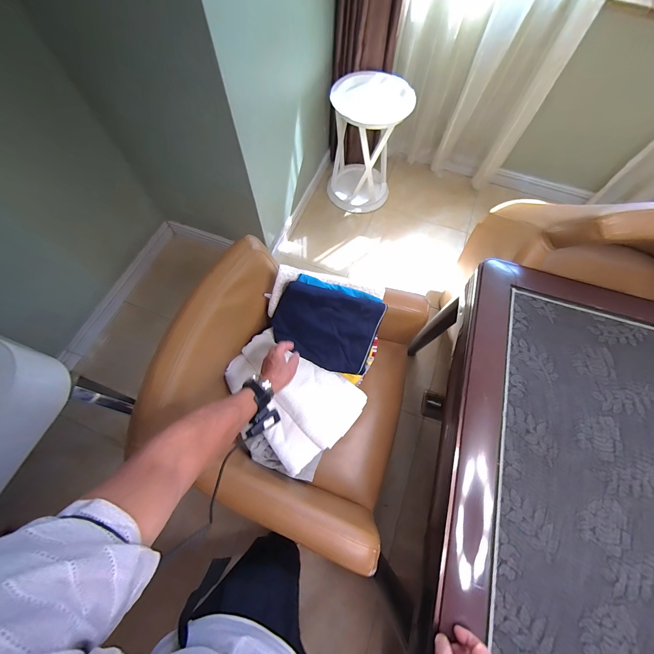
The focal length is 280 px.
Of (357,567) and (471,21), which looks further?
(471,21)

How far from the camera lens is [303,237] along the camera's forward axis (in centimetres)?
204.9

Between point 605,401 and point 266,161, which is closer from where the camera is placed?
point 605,401

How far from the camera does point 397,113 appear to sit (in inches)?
54.86

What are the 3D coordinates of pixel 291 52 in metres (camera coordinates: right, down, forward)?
(-0.139, -1.080, 1.096)

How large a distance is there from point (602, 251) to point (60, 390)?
1.590m

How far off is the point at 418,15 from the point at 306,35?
617mm

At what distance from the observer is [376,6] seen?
1.242 meters

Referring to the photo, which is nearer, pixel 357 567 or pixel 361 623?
pixel 357 567

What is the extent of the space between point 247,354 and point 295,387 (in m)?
0.169

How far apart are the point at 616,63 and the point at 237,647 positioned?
3054mm

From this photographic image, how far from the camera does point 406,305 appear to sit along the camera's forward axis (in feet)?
2.731

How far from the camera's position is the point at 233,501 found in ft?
1.957

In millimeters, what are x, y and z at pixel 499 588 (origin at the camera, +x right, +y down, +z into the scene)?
(307, 464, 494)

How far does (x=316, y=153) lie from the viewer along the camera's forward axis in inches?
66.47

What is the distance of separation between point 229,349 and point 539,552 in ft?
2.558

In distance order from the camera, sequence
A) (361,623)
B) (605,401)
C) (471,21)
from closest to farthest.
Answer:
(605,401)
(361,623)
(471,21)

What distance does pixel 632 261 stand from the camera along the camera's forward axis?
2.951ft

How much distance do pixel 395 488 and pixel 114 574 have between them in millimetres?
1247

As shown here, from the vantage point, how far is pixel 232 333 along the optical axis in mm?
730

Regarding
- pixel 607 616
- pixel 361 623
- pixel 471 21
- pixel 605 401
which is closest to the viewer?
pixel 607 616

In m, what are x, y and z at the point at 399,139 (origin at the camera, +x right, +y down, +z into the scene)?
(0.469, -1.212, 1.794)

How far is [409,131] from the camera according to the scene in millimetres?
1746
